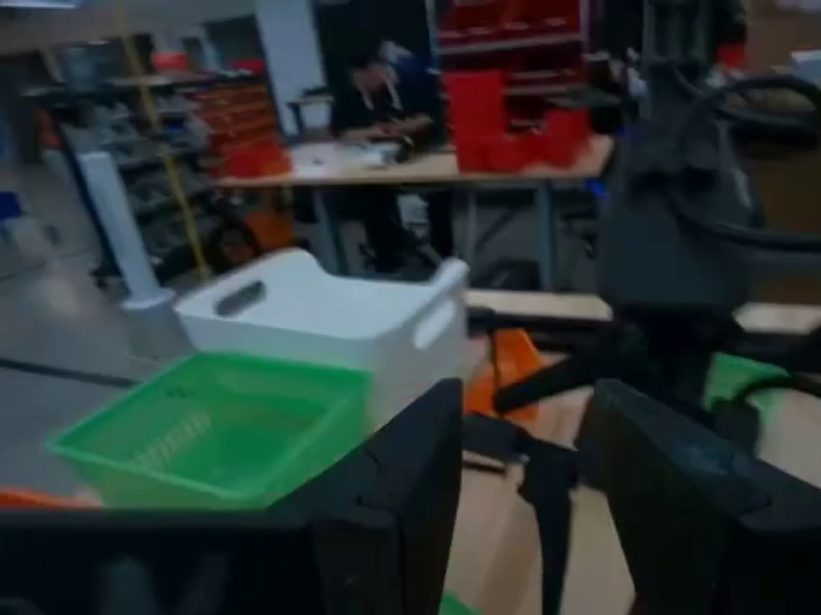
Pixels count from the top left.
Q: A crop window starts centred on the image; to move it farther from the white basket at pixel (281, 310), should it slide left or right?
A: Right.
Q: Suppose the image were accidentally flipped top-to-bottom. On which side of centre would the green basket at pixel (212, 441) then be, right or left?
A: Left.
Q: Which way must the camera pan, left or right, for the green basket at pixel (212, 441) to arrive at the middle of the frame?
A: Left.
